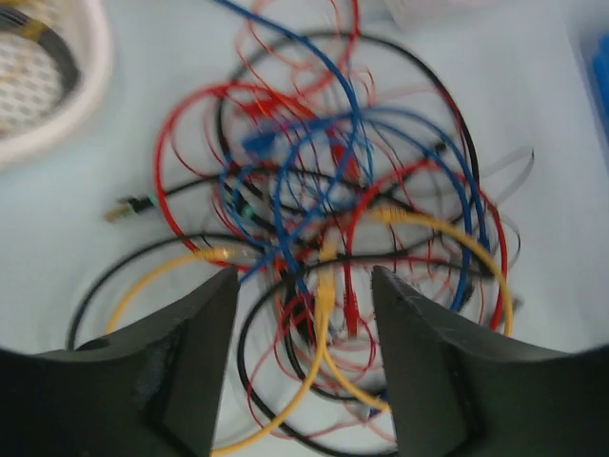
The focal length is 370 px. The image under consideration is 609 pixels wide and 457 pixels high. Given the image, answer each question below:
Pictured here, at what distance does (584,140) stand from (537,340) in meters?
0.251

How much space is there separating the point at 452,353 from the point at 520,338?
15.86 inches

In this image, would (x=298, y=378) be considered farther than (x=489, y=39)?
No

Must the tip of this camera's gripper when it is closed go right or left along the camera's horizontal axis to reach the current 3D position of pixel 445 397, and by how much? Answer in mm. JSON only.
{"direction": "right", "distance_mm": 28}

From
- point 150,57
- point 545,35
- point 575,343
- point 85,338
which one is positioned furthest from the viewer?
point 545,35

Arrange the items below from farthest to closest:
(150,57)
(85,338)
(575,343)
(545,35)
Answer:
(545,35)
(575,343)
(150,57)
(85,338)

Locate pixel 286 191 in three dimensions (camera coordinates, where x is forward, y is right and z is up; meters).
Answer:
(0.339, -0.019, 0.036)

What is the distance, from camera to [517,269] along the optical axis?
40.7 centimetres

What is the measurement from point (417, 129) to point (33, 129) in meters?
0.328

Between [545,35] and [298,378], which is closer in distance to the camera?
[298,378]

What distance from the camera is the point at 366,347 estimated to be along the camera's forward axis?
13.82 inches

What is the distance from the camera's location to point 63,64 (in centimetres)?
29.1

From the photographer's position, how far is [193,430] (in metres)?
0.091

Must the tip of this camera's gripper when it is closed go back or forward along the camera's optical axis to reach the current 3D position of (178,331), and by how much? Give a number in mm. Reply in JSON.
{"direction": "back", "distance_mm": 66}

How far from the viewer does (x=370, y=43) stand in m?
0.382

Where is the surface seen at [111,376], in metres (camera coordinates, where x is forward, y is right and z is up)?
(0.054, -0.029, -0.021)

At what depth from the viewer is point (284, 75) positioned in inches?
13.88

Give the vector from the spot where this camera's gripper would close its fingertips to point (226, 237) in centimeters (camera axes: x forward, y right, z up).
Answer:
(16.4, -6.6, 1.2)

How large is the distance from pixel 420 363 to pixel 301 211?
0.846ft

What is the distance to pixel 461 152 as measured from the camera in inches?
15.74

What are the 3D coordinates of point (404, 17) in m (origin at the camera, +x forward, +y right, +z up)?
(0.367, 0.097, 0.213)

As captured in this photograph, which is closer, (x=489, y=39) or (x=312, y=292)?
(x=312, y=292)

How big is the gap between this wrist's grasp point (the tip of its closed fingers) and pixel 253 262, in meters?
0.182

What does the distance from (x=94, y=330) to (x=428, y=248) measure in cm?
30.9

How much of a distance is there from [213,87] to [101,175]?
0.392 feet

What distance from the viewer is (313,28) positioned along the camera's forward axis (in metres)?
0.366

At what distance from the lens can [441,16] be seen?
1.183 ft
